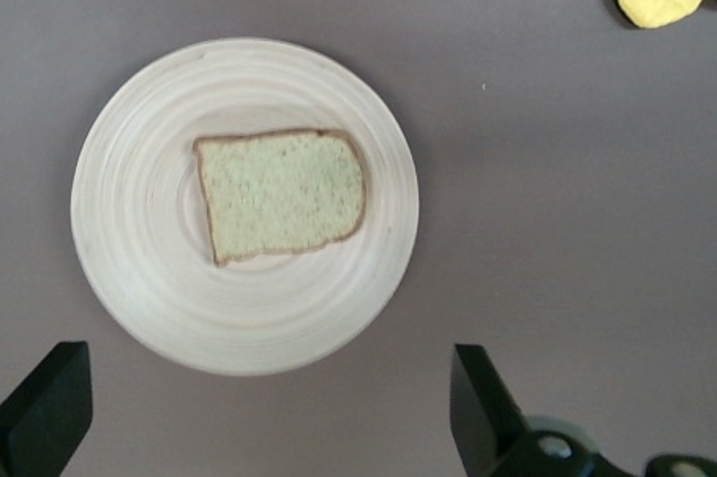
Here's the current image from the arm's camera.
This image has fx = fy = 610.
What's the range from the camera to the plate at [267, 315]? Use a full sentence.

The camera sees the plate at [267, 315] at a depth of 57.3 cm.

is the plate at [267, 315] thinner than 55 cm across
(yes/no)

yes

